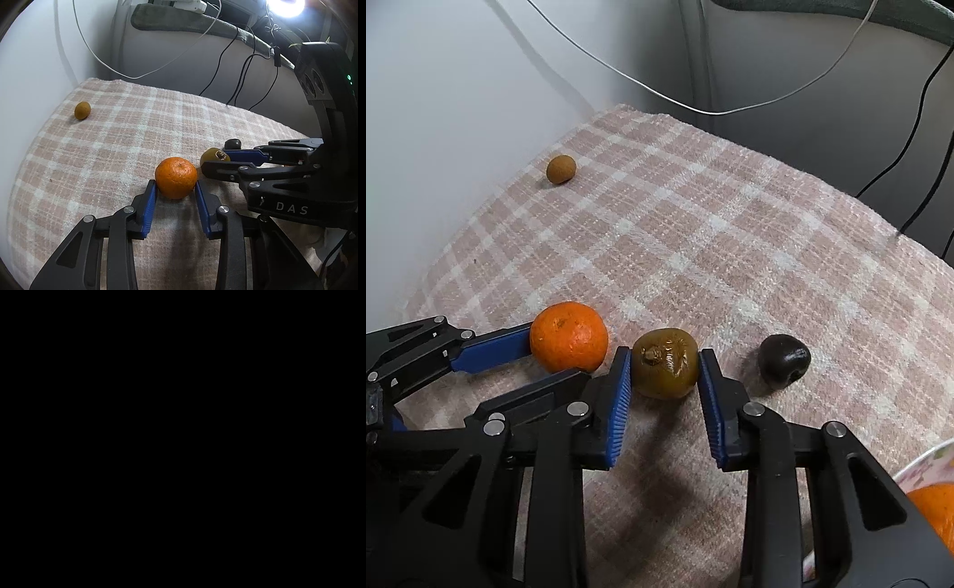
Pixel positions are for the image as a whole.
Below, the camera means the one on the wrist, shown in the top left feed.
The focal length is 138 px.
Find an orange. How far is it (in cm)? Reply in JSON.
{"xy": [176, 177], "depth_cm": 10.8}
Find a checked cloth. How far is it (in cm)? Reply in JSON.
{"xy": [112, 156], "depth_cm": 14.1}
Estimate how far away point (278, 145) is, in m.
0.126
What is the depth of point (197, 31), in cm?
26.0
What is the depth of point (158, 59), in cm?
33.1
